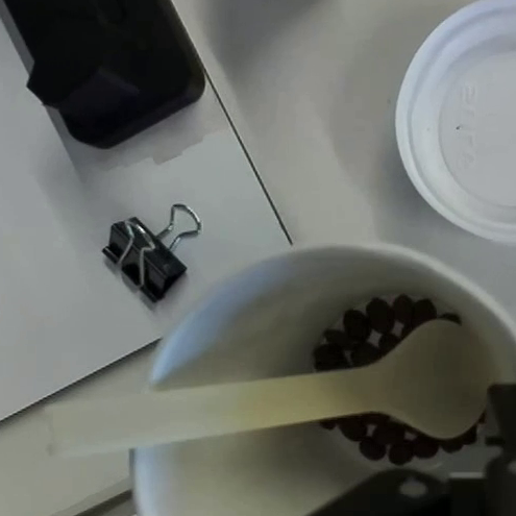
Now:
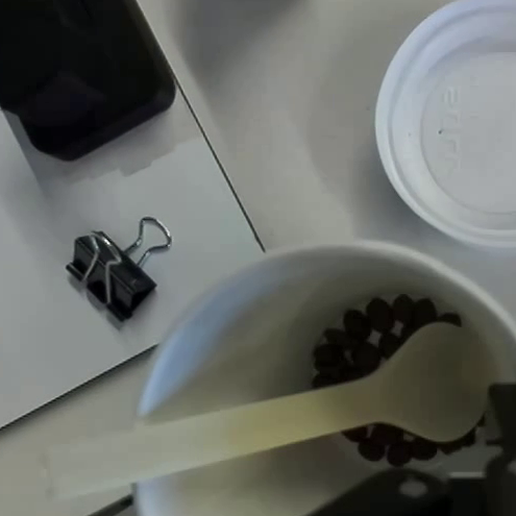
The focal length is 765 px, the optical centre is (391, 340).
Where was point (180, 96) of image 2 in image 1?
[210, 88]
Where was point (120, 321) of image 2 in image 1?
[152, 302]
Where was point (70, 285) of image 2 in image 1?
[106, 266]
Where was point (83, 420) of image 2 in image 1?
[118, 395]
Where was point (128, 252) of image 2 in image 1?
[160, 237]
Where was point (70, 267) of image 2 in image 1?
[106, 250]
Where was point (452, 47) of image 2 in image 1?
[471, 46]
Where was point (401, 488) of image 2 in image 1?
on the gripper
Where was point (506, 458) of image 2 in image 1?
on the gripper
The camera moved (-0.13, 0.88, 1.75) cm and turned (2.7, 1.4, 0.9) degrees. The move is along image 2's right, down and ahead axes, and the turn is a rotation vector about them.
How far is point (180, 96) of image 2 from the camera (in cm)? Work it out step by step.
In image 1: (210, 88)
Lens distortion: small
Without the rotation = (210, 88) rotated by (-2.7, -1.4, -0.9) degrees = (189, 129)
Shift in y = 129 - 96 = 33 px
Pixels from centre = 129 - 340 = -211 px
Depth = (focal length · move down - pixels from centre · move ahead) / shift = (765 · 0.88 - (-211) · 1.75) / 33 = (673.2 - (-369.25)) / 33 = 1042.45 / 33 = 31.6 cm
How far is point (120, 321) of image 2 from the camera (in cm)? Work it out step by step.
In image 1: (152, 302)
Lens distortion: small
Without the rotation = (152, 302) rotated by (-2.7, -1.4, -0.9) degrees = (131, 342)
Shift in y = 342 - 321 = 21 px
Pixels from centre = 342 - 340 = 2 px
Depth = (focal length · move down - pixels from centre · move ahead) / shift = (765 · 0.88 - 2 · 1.75) / 21 = (673.2 - 3.5) / 21 = 669.7 / 21 = 31.9 cm
